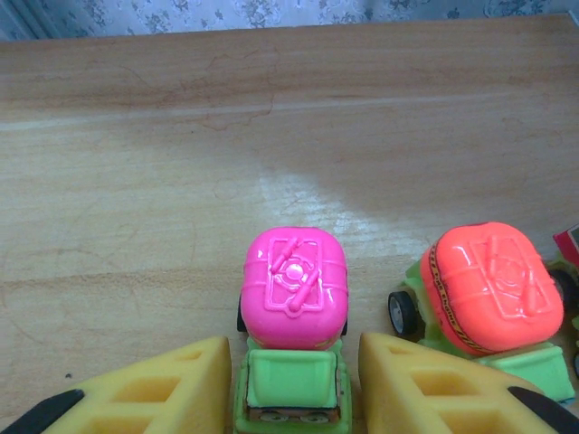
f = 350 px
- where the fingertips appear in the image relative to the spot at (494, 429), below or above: above
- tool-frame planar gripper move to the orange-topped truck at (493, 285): right 44 millimeters and up 25 millimeters
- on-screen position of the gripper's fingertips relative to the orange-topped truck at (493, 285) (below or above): below
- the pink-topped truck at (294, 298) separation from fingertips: 23 millimeters
